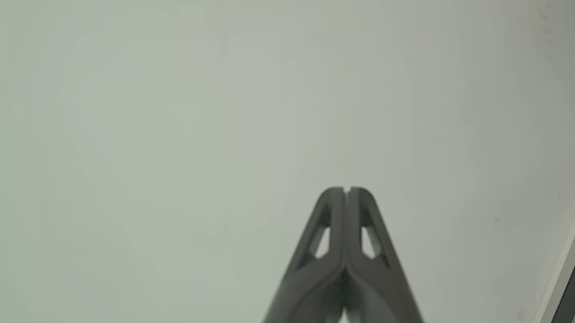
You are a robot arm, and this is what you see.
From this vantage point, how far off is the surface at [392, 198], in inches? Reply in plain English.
24.4 inches or so.
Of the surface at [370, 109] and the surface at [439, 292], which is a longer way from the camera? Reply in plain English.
The surface at [439, 292] sits farther back.
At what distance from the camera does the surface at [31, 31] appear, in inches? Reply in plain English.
The depth is 22.2 inches.
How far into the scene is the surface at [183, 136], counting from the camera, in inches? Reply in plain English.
About 23.9 inches from the camera.
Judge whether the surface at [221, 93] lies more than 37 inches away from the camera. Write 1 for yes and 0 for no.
0
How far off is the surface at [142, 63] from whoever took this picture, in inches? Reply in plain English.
That's 22.4 inches.
